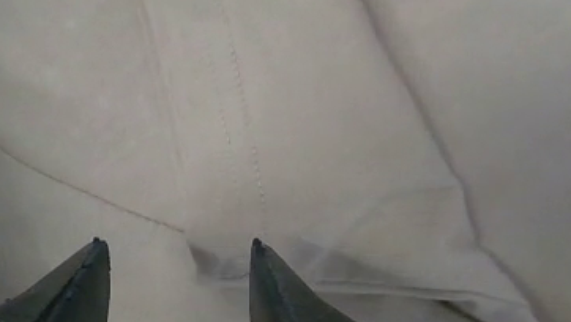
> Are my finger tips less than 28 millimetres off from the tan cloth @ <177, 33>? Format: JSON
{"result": false}
